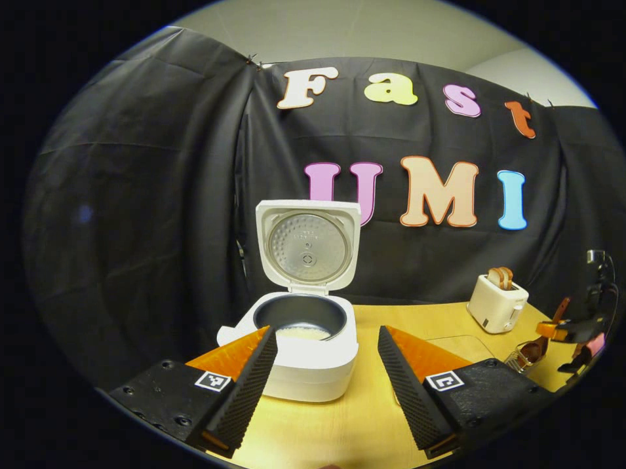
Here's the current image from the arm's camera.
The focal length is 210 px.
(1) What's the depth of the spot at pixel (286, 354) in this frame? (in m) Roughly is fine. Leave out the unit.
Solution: 0.25
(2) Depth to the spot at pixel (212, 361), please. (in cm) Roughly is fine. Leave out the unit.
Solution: 8
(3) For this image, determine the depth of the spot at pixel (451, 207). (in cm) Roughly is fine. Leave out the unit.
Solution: 69
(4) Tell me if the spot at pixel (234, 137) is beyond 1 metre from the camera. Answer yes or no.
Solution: no
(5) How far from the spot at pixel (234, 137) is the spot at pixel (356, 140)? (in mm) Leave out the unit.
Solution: 500
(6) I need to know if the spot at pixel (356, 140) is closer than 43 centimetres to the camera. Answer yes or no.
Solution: no
